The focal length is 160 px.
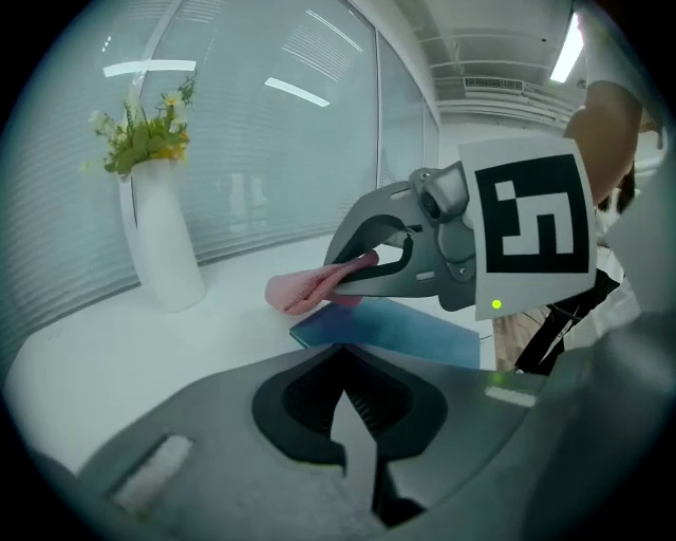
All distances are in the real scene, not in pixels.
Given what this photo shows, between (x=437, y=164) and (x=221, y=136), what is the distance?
304.5 cm

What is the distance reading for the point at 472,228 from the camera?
0.080 metres

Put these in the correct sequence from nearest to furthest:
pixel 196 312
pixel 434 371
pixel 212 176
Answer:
1. pixel 434 371
2. pixel 196 312
3. pixel 212 176

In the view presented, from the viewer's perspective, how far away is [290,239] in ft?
1.990

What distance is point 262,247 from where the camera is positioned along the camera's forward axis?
519mm

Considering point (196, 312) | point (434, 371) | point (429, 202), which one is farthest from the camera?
point (196, 312)

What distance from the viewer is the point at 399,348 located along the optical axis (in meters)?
0.180

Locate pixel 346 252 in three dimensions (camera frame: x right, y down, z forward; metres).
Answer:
(0.007, -0.015, 0.150)

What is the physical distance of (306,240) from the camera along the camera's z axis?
24.62 inches

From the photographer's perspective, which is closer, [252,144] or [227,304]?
[227,304]

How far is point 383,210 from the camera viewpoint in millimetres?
121

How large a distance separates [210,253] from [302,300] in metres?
0.431

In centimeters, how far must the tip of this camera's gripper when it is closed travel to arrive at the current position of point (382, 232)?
10.1

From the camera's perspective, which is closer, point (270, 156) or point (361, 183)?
point (270, 156)

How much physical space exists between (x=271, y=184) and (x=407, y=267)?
1.770 ft

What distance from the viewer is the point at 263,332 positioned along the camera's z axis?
20.2 centimetres

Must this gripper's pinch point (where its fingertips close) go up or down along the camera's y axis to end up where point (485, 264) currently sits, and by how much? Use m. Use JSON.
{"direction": "up", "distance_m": 0.055}

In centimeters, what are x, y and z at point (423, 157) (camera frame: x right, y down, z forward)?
(96.4, -127.4, 151.4)

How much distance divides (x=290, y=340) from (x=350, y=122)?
940 mm

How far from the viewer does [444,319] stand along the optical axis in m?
0.233

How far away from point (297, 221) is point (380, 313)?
0.506 metres

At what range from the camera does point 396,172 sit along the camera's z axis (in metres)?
1.122

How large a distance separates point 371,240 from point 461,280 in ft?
0.288

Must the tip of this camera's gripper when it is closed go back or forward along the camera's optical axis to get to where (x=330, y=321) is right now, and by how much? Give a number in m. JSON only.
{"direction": "forward", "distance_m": 0.111}

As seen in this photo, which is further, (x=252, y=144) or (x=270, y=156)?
(x=270, y=156)

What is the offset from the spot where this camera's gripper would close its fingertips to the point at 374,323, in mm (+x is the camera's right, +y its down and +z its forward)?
(41, 27, 108)

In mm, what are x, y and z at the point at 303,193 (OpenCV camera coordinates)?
(-143, -291, 589)
